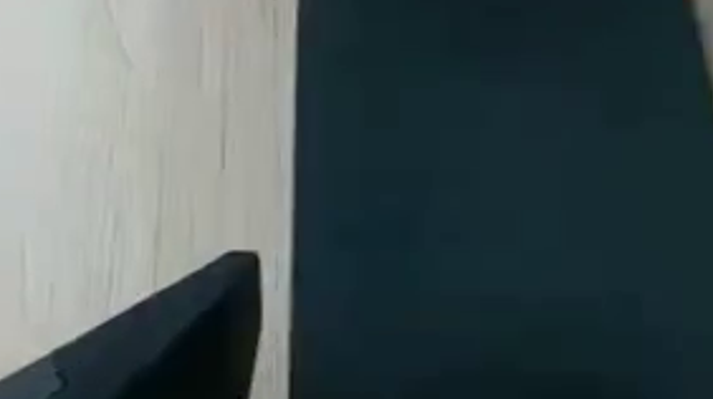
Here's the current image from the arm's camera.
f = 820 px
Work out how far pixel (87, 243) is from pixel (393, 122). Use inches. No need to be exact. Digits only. 3
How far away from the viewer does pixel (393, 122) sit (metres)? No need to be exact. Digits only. 0.10
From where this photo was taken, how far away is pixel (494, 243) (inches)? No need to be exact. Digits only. 4
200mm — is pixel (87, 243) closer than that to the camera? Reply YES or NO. YES
